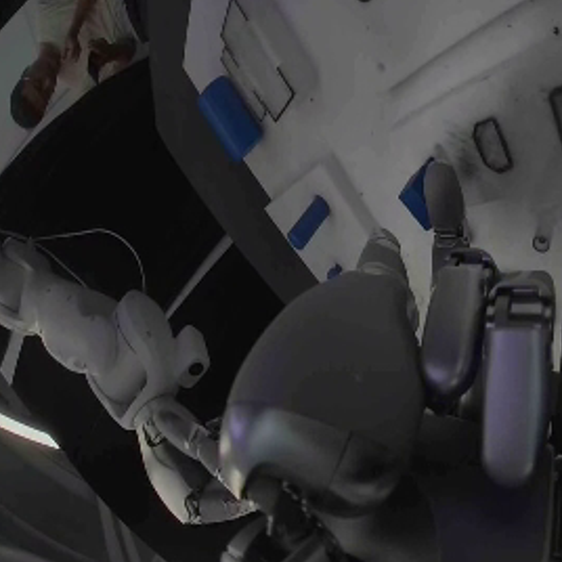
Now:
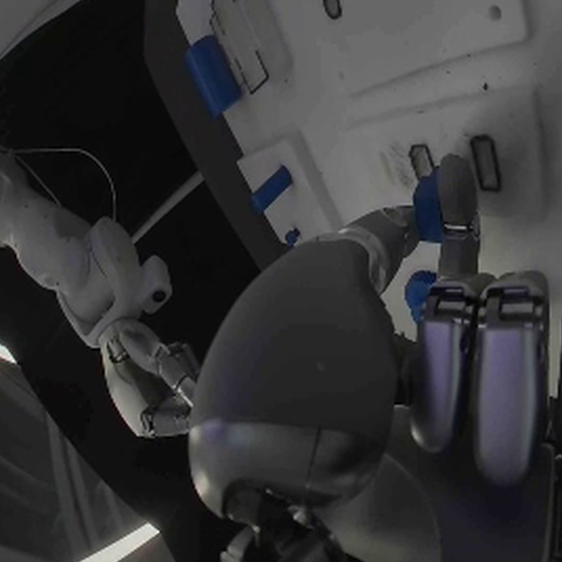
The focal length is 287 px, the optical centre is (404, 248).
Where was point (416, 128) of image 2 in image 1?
[479, 101]
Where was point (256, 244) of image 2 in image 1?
[293, 296]
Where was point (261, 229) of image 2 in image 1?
[297, 276]
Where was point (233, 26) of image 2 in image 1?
[247, 51]
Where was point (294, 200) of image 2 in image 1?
[333, 232]
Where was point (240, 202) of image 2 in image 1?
[272, 253]
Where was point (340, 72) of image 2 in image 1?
[379, 62]
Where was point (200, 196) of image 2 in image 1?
[232, 260]
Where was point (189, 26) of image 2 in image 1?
[198, 74]
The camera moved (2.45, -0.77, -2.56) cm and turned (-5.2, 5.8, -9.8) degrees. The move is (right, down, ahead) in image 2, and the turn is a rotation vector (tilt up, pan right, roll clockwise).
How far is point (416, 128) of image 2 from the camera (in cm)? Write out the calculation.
In image 1: (479, 101)
Lens distortion: too large to triangulate
Depth: about 14.0 cm
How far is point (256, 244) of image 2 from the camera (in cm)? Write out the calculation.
In image 1: (293, 296)
Lens distortion: too large to triangulate
Depth: about 53.1 cm
